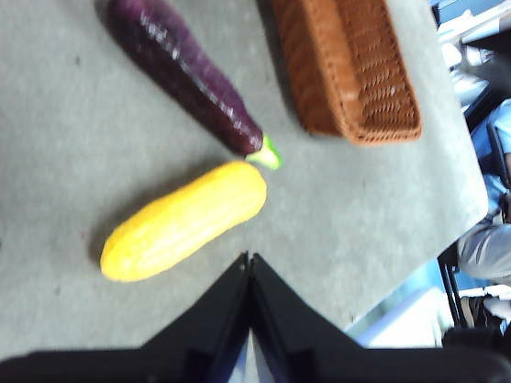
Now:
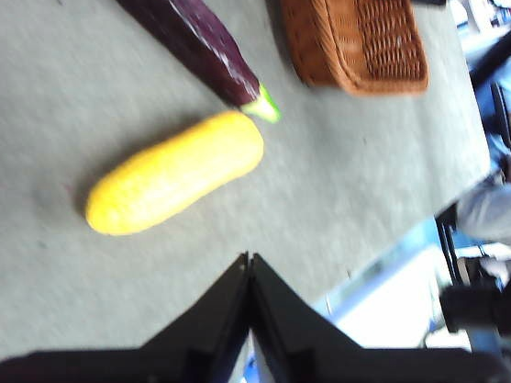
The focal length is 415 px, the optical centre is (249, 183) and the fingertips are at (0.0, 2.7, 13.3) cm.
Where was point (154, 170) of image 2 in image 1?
[164, 218]
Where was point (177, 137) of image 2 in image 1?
[186, 186]
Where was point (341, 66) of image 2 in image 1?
[343, 116]
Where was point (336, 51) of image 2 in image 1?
[339, 104]
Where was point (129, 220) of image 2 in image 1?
[140, 267]
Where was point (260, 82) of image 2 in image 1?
[263, 132]
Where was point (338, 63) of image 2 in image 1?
[340, 114]
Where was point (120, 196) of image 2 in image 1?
[132, 243]
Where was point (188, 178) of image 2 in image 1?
[196, 226]
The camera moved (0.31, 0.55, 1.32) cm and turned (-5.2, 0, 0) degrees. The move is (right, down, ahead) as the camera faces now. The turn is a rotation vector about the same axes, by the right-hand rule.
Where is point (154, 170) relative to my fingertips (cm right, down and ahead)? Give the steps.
In image 1: (164, 218)
Lens distortion: small
With the camera's turn undone = (164, 218) rotated by (5.2, 0, 0) degrees = (164, 180)
Shift in x = 164 - 154 = 10 px
Pixels from centre = 164 - 249 = -85 px
Depth = (focal length * move right - pixels from centre * move ahead) / shift = (415 * 0.31 - (-85) * 1.32) / 10 = (128.65 - (-112.2)) / 10 = 240.85 / 10 = 24.1 cm
Right of the camera = (x - centre x) * depth / focal length = (154 - 249) * 24.1 / 415 = -5.5 cm
Down from the camera = (y - centre y) * depth / focal length = (170 - 183) * 24.1 / 415 = -0.8 cm
Offset = (right, down, depth) - fingertips = (-5.5, -0.8, 24.1) - (0.0, 2.7, 13.3) = (-5.5, -3.5, 10.8) cm
Between the fingers? no
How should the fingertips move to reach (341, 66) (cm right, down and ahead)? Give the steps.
In image 1: (343, 116)
Lens distortion: small, but the shift is too small to rely on once the turn is undone
Depth: about 34.6 cm
Right of the camera = (x - centre x) * depth / focal length = (341 - 249) * 34.6 / 415 = 7.7 cm
Down from the camera = (y - centre y) * depth / focal length = (66 - 183) * 34.6 / 415 = -9.8 cm
Offset = (right, down, depth) - fingertips = (7.7, -9.8, 34.6) - (0.0, 2.7, 13.3) = (7.7, -12.5, 21.3) cm
Between the fingers? no
